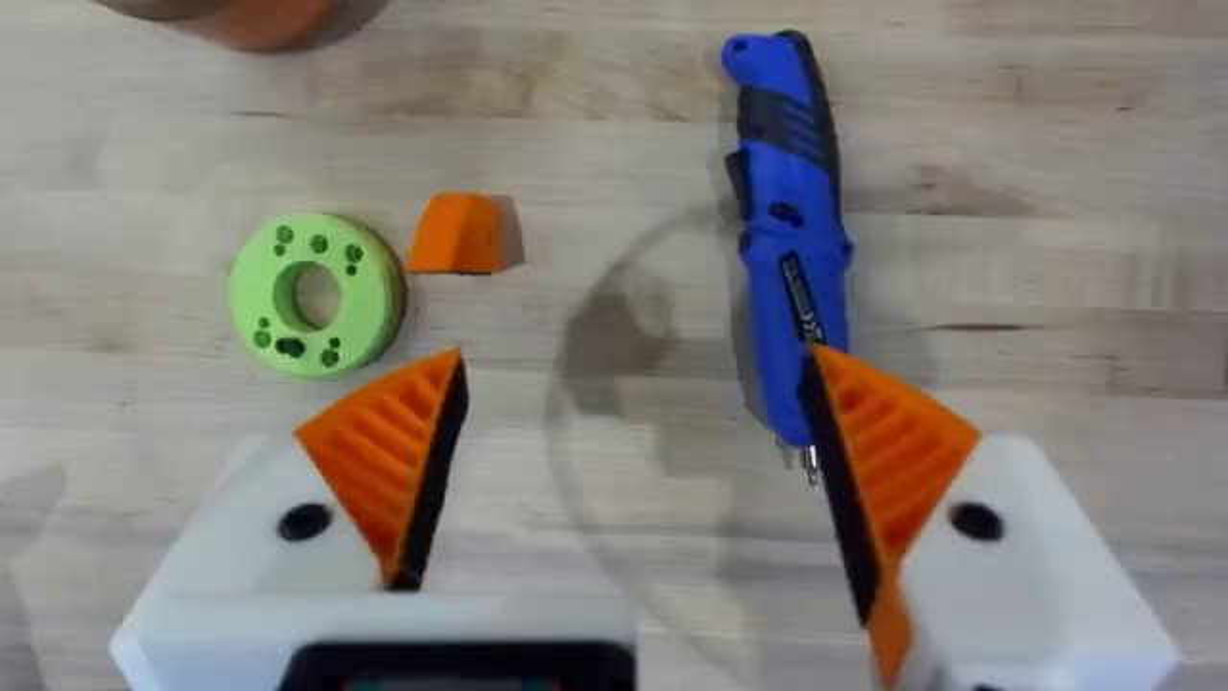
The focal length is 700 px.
Prompt: Judging by the image, how wide do you think the green disc is? Measure in centimeters. Number only.
Response: 9.1

Prompt: I'd like the distance from the camera to the blue screwdriver. Measure in centimeters. Number only.
Response: 33.4

Prompt: If you measured straight from the blue screwdriver near (795, 248) to the green disc near (300, 240) with a ruler, what would you get? Measure in centimeters. Number only.
Response: 25.5

Prompt: Estimate the distance between the camera and the green disc. Measure in centimeters. Number only.
Response: 37.0

